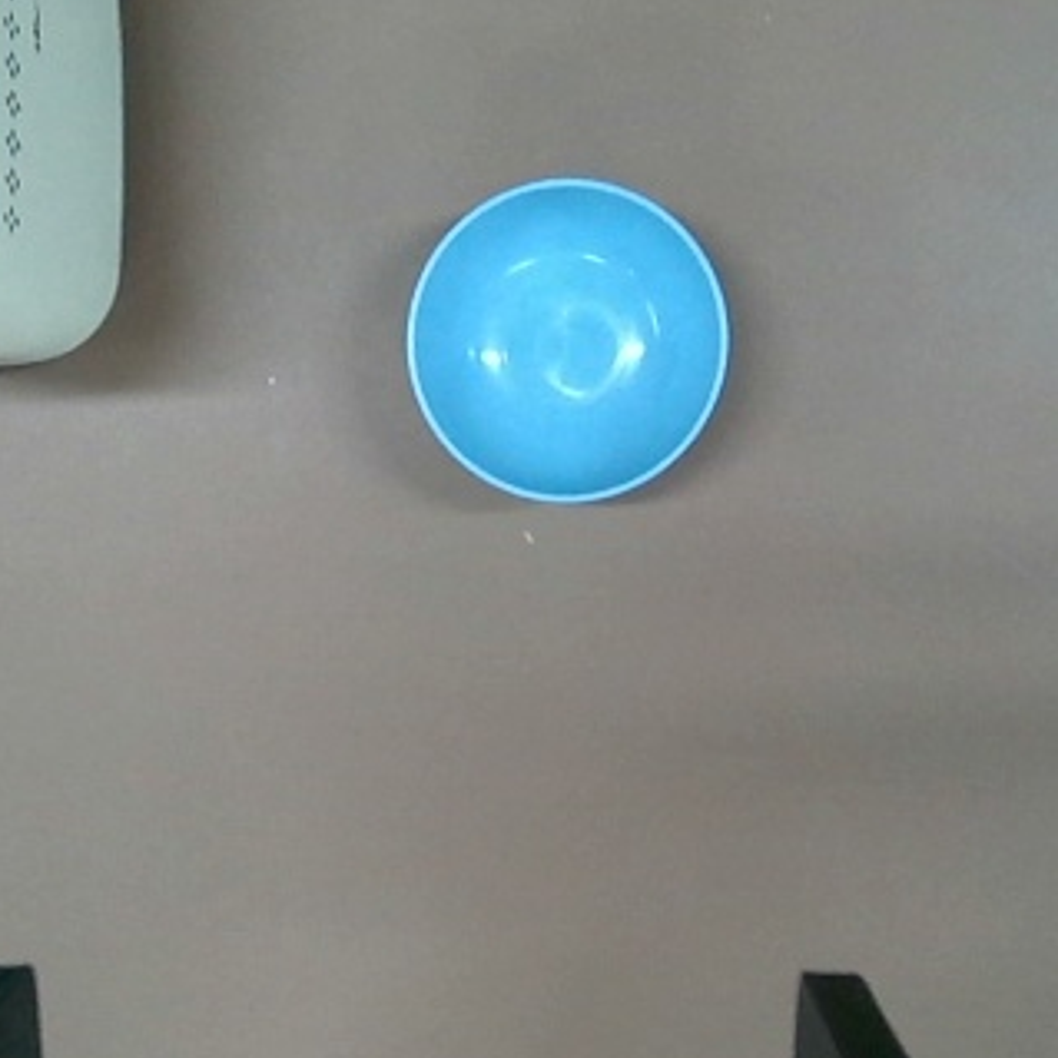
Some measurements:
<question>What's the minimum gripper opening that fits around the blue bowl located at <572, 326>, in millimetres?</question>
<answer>Best guess: 139 millimetres.</answer>
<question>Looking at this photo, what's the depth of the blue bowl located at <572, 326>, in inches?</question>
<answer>22 inches from the camera.</answer>
